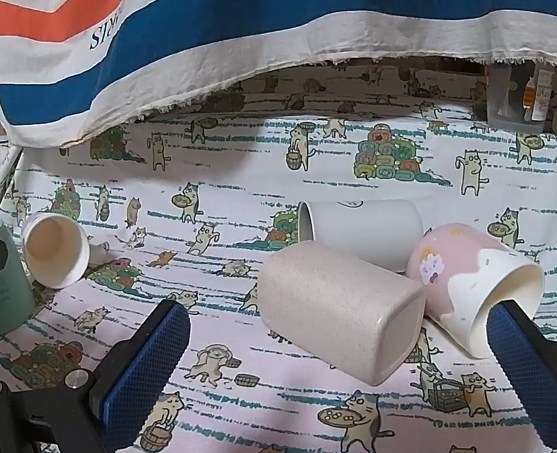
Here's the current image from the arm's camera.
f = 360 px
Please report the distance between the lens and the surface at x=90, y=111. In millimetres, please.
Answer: 374 millimetres
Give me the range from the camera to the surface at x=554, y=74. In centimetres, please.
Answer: 31.4 centimetres
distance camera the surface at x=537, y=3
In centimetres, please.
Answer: 22.3 centimetres
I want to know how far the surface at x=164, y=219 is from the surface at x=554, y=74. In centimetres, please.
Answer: 54.6 centimetres
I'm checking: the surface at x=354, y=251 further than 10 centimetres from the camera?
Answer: yes
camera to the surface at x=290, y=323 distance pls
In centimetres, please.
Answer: 24.8 centimetres
